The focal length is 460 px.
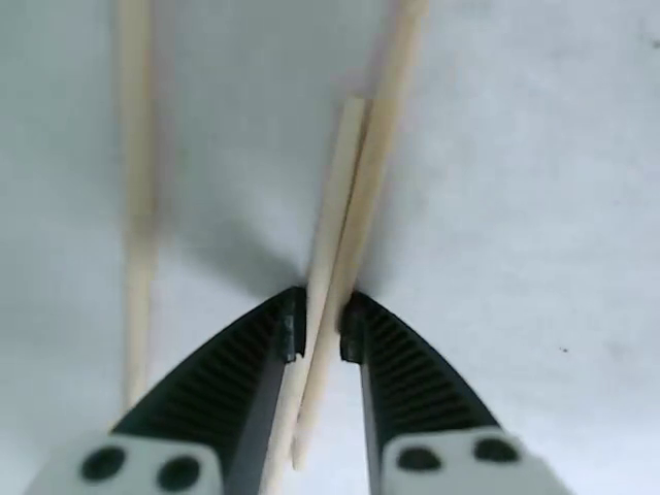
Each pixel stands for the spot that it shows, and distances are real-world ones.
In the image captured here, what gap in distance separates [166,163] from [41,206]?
36 millimetres

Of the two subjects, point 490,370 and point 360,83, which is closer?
point 360,83

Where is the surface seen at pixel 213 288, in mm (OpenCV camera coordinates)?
(-34, 11, 128)

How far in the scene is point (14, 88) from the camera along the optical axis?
0.330 feet

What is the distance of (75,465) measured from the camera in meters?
0.07

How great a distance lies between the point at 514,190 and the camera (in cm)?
10.7

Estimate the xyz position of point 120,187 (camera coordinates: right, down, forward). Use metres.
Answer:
(-0.053, -0.015, 0.113)

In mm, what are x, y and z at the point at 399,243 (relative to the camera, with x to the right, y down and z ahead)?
(15, -1, 117)

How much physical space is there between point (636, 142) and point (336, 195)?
0.07m

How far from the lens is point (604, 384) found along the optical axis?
13.8cm

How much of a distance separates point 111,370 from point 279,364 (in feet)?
0.21

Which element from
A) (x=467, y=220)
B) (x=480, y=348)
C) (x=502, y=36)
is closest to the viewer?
(x=502, y=36)

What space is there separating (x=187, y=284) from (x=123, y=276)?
17 millimetres

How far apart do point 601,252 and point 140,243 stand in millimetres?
116

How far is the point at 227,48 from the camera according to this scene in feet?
0.31

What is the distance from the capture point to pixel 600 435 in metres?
0.15

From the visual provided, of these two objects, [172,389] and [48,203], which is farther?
[48,203]

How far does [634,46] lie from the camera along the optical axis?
90 mm

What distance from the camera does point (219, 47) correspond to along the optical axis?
95mm

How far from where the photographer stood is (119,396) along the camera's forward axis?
15.3cm

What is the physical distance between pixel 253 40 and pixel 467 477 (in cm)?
8.8

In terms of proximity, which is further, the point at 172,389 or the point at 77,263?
the point at 77,263

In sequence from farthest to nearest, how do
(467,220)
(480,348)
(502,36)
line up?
(480,348), (467,220), (502,36)
